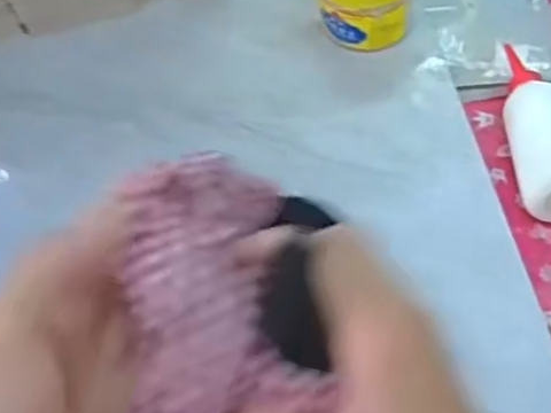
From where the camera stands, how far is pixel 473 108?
600 millimetres

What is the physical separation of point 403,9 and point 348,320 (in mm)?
356

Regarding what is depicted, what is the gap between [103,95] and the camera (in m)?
0.64

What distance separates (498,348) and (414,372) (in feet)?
0.71

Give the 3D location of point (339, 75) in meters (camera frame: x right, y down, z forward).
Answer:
(0.052, -0.106, 0.607)

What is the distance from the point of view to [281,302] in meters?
0.30

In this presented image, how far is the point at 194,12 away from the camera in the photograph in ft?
2.16

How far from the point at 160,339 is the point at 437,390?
10.1 cm

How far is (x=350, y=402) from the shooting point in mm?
294

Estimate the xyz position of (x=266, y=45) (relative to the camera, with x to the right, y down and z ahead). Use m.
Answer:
(-0.006, -0.133, 0.629)

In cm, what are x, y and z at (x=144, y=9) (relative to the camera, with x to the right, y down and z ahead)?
(-11.1, -17.1, 66.8)

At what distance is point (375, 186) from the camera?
552 millimetres

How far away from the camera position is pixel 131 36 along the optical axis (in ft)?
2.16

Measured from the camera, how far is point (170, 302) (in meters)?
0.29

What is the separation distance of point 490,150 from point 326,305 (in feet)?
1.06

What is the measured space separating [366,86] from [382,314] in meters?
0.34

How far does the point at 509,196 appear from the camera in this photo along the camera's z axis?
1.796 ft
